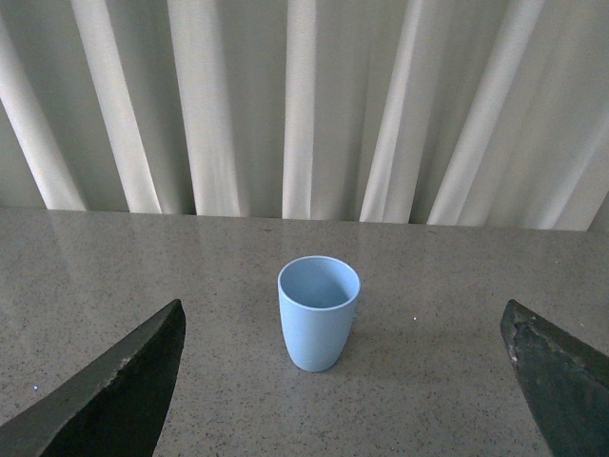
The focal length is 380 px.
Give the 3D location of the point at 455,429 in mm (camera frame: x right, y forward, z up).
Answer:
(138, 345, -179)

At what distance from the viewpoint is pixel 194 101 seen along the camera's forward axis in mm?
557

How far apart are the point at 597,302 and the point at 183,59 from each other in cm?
65.1

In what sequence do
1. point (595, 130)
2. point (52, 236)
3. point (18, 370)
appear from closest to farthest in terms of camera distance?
point (18, 370) → point (595, 130) → point (52, 236)

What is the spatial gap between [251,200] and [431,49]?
1.223 ft

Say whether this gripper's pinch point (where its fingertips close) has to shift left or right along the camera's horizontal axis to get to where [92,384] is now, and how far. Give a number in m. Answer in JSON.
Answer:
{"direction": "left", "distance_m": 0.047}

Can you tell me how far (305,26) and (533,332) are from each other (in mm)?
497

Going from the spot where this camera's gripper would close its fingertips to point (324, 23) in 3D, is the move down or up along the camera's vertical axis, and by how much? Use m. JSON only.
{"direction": "up", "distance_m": 0.296}

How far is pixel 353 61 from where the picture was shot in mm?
542

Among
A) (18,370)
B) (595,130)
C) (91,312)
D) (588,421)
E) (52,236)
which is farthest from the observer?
(52,236)

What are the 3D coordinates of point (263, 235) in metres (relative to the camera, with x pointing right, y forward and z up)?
(-0.068, 0.626, -0.002)

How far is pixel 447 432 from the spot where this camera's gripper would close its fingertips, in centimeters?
31.2

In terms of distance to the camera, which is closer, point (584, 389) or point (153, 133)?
point (584, 389)

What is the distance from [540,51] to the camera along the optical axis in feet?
1.66

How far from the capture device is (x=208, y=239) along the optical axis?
2.017 ft

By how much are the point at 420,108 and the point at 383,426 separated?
41.9 cm

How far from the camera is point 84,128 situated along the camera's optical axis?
2.068 feet

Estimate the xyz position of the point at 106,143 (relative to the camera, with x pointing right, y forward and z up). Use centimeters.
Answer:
(-33.4, 63.5, 15.3)

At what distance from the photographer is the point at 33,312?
0.46m

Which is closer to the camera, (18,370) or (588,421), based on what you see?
(588,421)

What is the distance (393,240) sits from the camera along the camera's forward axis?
62.3 cm

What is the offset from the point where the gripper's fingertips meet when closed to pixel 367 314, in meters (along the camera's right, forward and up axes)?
(0.070, 0.371, -0.078)

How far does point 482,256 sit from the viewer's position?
0.59 meters

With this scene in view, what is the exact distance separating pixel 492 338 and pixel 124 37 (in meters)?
0.61

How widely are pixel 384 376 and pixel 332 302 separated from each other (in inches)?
3.68

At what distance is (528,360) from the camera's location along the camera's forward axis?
8.8 cm
